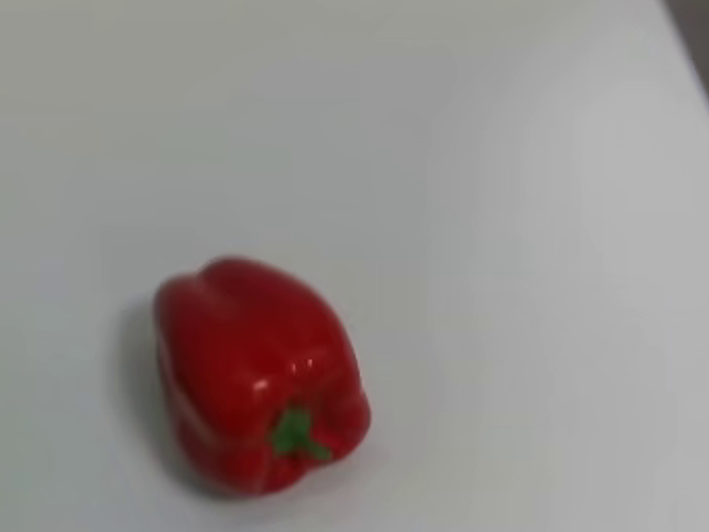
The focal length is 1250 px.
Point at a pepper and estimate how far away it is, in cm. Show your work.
Location: (260, 377)
Edge pixels: (219, 258), (294, 483)
Size in pixels = sqrt((294 - 219)^2 + (483 - 258)^2) = 237 px
Physical size: about 8.9 cm
Distance from the camera = focal length * physical size / size in pixels = 1250 * 8.9 / 237 = 46.9 cm
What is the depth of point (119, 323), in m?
0.508
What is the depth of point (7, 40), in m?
0.575
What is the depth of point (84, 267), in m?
0.520
